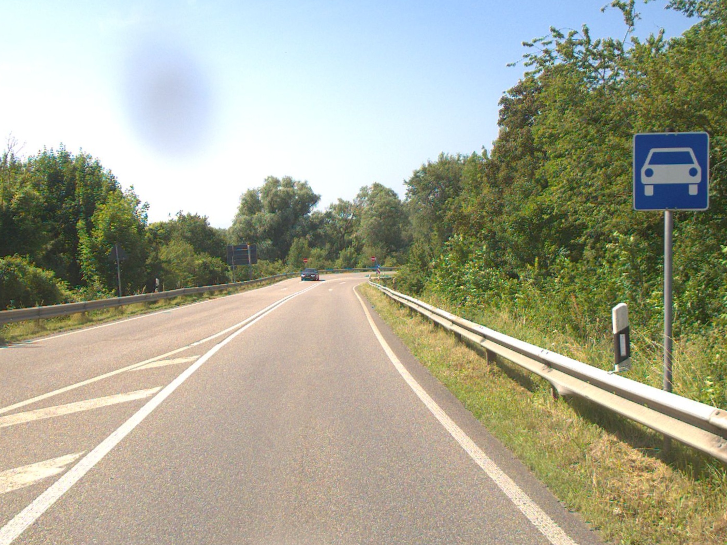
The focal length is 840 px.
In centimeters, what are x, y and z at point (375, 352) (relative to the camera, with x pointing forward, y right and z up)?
(1678, 24, -152)

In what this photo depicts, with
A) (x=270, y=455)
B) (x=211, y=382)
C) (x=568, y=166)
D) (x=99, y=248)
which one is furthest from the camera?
(x=99, y=248)

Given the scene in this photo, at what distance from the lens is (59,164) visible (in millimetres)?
52616

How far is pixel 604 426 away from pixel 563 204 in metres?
24.5

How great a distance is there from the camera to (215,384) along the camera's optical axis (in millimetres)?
11522

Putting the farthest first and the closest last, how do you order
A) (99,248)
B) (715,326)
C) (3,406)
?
(99,248)
(715,326)
(3,406)

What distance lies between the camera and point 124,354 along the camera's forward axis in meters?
16.0

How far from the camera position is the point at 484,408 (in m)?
9.50

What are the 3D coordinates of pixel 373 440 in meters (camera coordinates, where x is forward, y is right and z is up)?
(7.91, 0.09, -1.51)

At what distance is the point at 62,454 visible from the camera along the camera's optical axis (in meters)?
7.00

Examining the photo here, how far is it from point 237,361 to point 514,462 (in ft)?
28.0

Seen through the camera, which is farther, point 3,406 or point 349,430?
point 3,406

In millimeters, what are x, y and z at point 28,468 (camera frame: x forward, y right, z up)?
(6499, -2656, -1477)

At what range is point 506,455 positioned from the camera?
7.26m

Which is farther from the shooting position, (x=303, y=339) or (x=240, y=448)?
(x=303, y=339)

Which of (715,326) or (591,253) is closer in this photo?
(715,326)

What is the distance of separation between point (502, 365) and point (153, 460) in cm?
752

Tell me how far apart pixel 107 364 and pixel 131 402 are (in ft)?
15.2

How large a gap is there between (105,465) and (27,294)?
28.1 m

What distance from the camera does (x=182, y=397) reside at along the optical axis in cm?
1031

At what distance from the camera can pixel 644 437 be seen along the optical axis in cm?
778

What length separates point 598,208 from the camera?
92.3 ft

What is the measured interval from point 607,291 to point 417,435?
12.1 m
